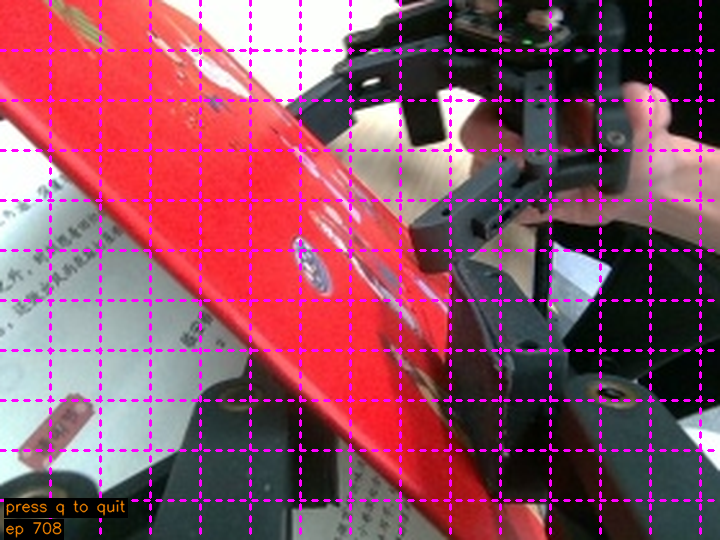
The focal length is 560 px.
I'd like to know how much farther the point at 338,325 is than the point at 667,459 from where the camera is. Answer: 24 mm more distance.
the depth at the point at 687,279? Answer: Looks like 387 mm.
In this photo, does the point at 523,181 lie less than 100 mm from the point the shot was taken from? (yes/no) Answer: no
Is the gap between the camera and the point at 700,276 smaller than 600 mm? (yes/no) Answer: yes
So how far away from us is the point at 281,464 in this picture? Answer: That's 59 mm.
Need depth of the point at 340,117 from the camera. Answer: 244 mm, roughly.
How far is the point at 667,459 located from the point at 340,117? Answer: About 209 mm apart.
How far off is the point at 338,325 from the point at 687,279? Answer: About 381 mm.
